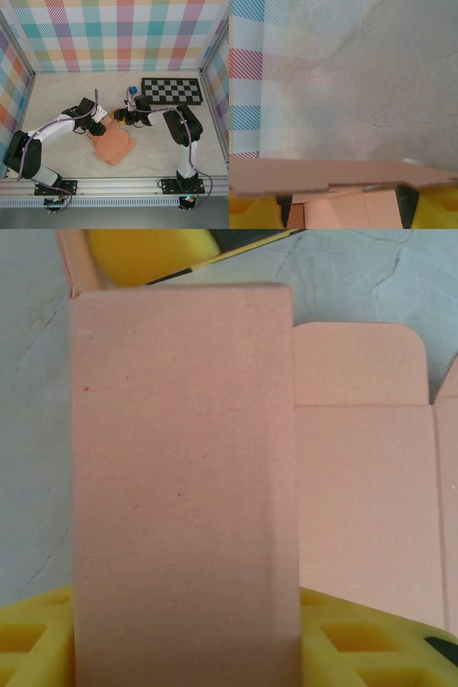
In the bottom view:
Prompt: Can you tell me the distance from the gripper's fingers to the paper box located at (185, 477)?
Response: 4.6 cm

